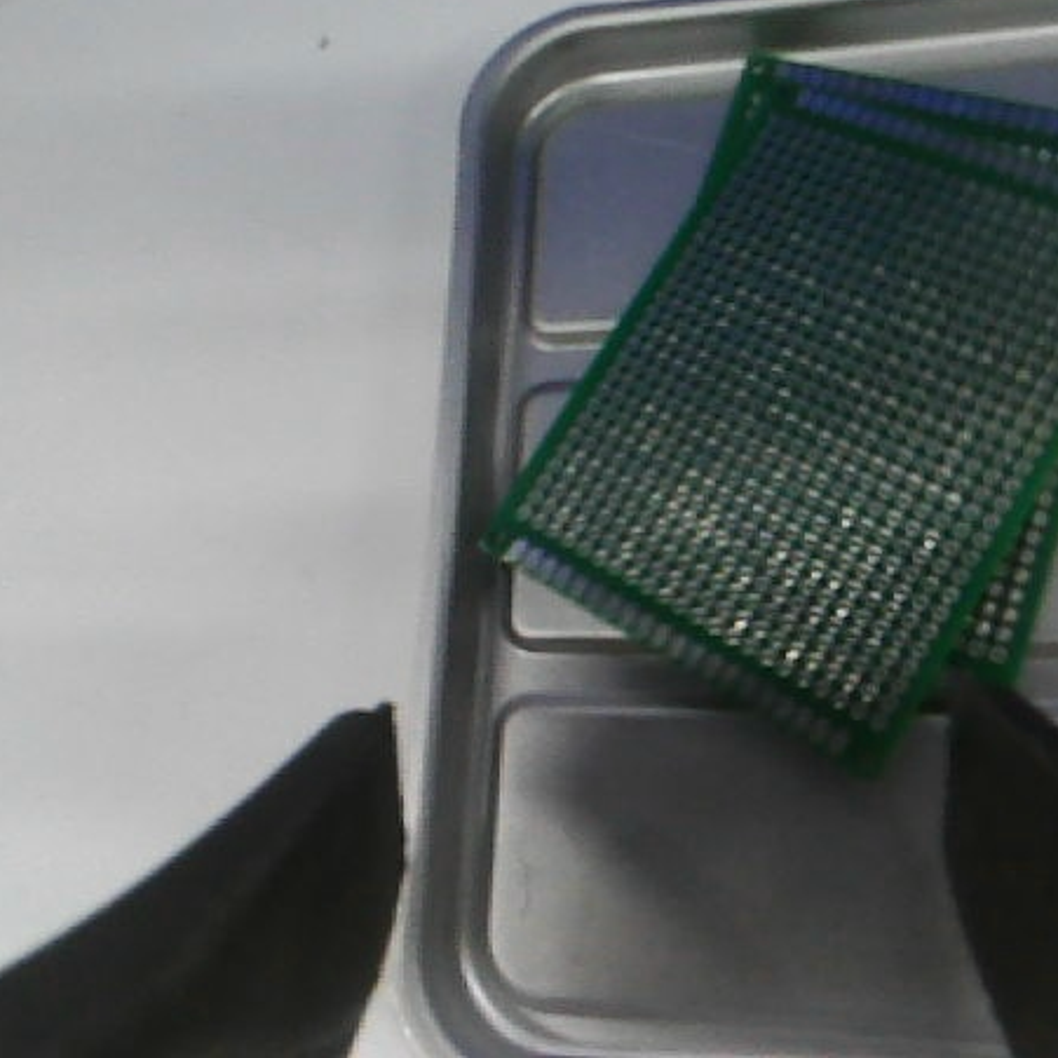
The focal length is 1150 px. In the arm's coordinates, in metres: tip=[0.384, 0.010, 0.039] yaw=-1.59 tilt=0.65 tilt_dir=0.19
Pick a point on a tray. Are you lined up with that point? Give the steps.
Tray: at (646, 876)
Spot straight below the gripper: (720, 786)
Gap right in the picture ~ -0.010 m
Gap up in the picture ~ -0.011 m
Picture right, in the arm's axes = (cos(yaw), sin(yaw)) = (cos(-1.59), sin(-1.59)) = (-0.019, -1.000)
Picture up, in the arm's axes = (-sin(yaw), cos(yaw)) = (1.000, -0.019)
Move = gap right * picture right + gap up * picture up = -0.010 * (-0.019, -1.000) + (-0.011) * (1.000, -0.019) = (-0.011, 0.010) m
Goal = tip + move = (0.384, 0.010) + (-0.011, 0.010) = (0.373, 0.020) m
Length of the move = sqrt((-0.011)**2 + 0.010**2) = 0.015 m
Lined up (within 0.02 m)? 0.015 < 0.02, so yes
